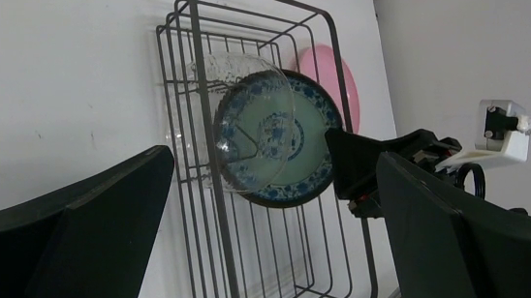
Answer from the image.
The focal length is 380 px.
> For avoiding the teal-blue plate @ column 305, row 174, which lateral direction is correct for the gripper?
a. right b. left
b.
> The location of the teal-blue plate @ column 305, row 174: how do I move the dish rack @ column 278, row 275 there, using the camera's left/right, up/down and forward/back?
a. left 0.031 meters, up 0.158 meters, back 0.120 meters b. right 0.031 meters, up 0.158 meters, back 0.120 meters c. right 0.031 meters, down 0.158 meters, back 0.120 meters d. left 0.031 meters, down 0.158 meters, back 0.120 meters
b.
